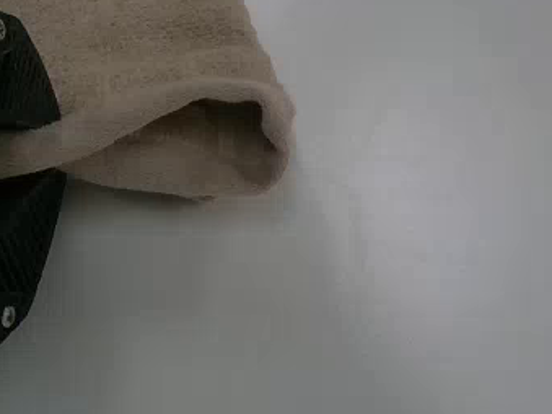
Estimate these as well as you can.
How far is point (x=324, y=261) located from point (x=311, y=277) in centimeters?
They're about 0.8cm apart.
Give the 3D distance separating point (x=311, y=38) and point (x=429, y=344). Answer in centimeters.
I get 15.0cm.
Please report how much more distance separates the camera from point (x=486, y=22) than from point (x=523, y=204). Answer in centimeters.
Close to 8.9cm.
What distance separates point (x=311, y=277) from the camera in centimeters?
19.7cm, roughly.
